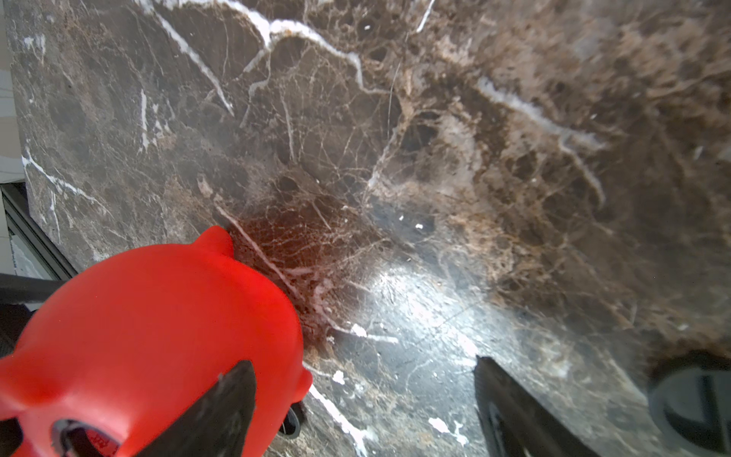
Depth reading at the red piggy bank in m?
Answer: 0.099
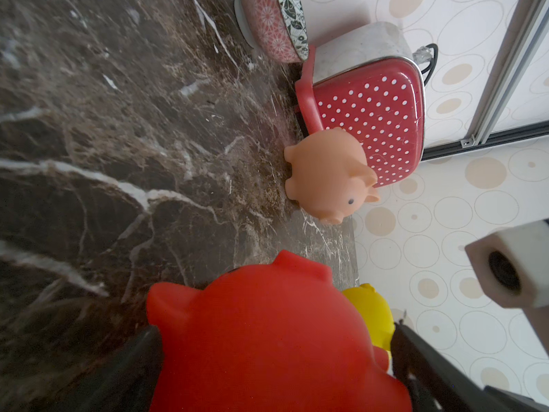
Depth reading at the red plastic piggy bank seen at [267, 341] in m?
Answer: 0.081
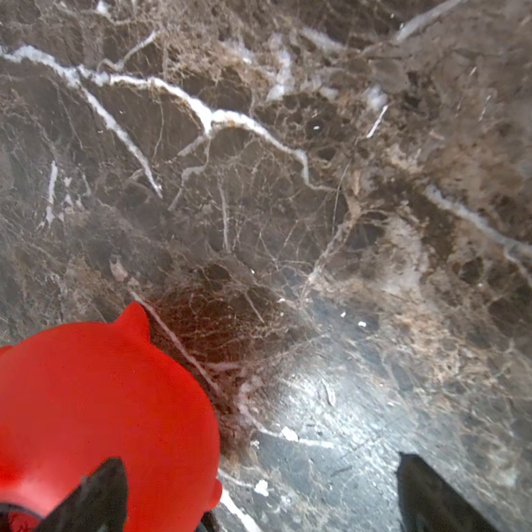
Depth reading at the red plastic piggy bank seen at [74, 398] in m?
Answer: 0.126
